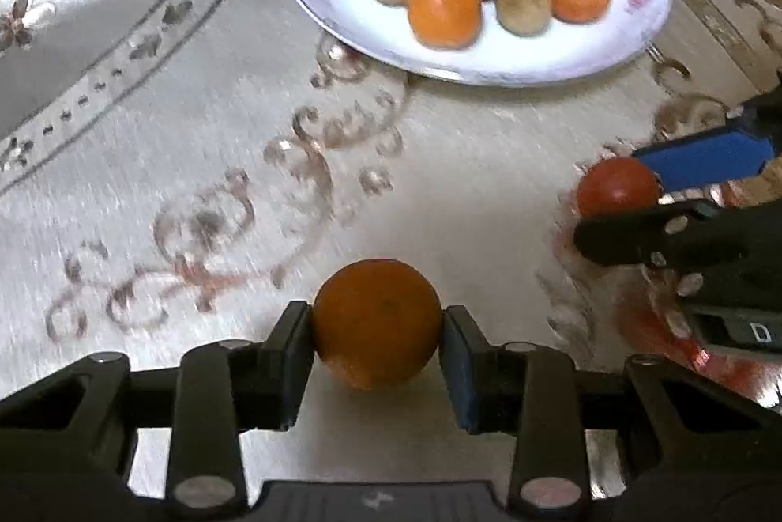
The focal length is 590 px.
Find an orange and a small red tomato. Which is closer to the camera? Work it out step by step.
Orange: at (377, 311), depth ≈ 13.8 cm
Small red tomato: at (623, 183), depth ≈ 17.8 cm
Comparison: 13.8 < 17.8
Closer: orange
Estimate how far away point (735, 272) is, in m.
0.11
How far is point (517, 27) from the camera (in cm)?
24.2
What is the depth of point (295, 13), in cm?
27.0
